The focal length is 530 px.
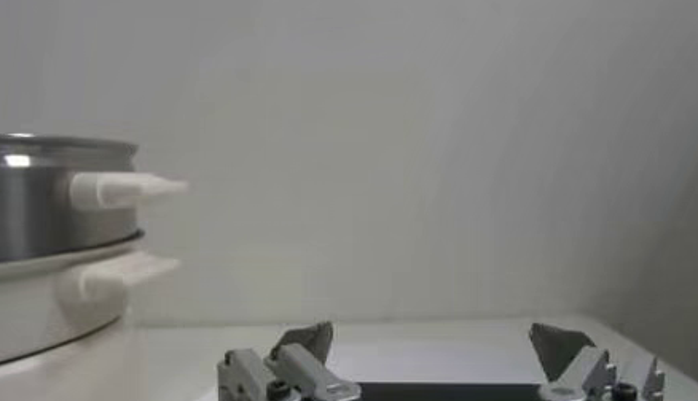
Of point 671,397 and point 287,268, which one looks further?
point 287,268

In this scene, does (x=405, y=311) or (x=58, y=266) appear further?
(x=405, y=311)

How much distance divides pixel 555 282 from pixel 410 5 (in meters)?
0.405

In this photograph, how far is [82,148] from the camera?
356 mm

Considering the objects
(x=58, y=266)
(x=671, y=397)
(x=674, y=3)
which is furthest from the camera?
(x=674, y=3)

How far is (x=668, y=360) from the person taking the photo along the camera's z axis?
0.674m

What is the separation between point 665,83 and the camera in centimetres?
65.1

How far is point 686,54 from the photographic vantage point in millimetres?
647

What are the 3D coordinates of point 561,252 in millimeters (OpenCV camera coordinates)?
(283, 69, 673)

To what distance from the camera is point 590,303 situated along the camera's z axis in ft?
2.214

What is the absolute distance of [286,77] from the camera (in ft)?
2.240

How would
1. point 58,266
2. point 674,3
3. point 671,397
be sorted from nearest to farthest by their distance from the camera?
1. point 58,266
2. point 671,397
3. point 674,3

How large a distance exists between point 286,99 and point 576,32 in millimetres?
380

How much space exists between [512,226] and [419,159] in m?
0.150

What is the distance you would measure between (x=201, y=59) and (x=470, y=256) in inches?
16.68

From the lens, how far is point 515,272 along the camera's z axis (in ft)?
2.223

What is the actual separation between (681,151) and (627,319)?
23.6cm

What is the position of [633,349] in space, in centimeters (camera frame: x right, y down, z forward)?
(30.3, 15.9, 52.7)

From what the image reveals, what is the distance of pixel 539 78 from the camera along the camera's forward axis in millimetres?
659

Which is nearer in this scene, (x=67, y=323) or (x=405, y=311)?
(x=67, y=323)

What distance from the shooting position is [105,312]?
1.266 feet

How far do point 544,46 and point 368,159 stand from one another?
0.877ft

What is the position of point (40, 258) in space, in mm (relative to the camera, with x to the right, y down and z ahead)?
(-180, 34, 330)
